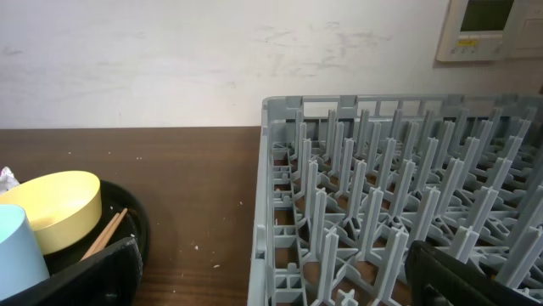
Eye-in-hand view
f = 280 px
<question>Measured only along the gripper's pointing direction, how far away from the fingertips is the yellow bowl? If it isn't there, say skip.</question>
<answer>22.7 cm</answer>
